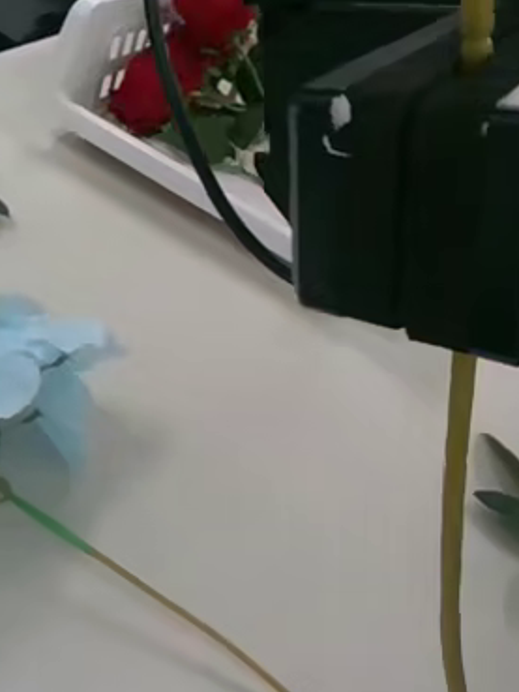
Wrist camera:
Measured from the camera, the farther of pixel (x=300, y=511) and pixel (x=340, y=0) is pixel (x=300, y=511).
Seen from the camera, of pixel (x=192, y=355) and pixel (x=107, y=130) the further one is pixel (x=107, y=130).
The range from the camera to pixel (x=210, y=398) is 48.3 cm.
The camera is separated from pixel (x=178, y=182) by 60.9 cm.
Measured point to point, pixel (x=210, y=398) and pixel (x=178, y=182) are 21.4 cm apart.
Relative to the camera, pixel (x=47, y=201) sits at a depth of 56.5 cm.
